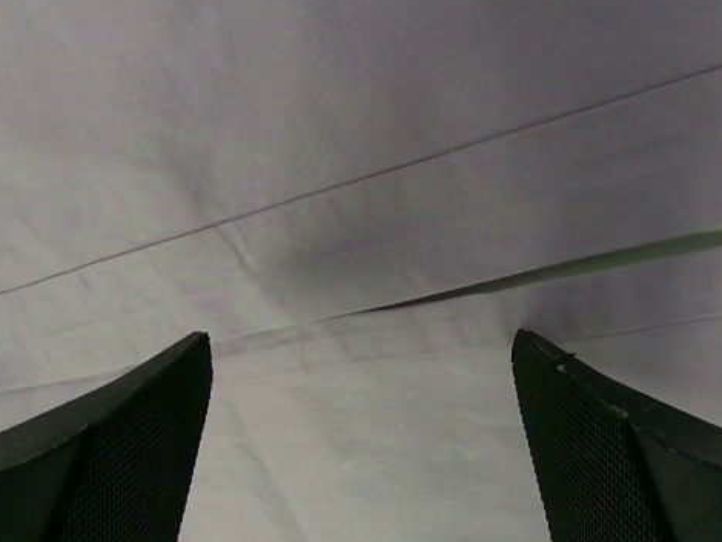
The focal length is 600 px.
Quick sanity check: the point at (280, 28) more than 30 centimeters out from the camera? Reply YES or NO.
NO
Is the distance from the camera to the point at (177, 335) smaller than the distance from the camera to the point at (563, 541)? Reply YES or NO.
NO
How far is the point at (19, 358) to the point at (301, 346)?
11.3 centimeters
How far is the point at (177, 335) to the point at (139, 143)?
6.0 centimeters
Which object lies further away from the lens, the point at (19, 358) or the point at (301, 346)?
the point at (19, 358)
